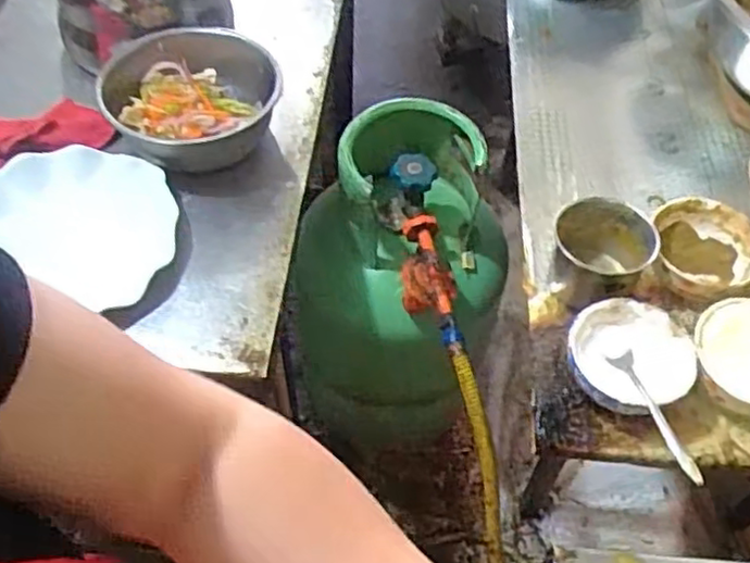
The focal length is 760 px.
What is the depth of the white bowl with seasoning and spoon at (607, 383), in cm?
70.1
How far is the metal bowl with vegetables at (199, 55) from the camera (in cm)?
86.3
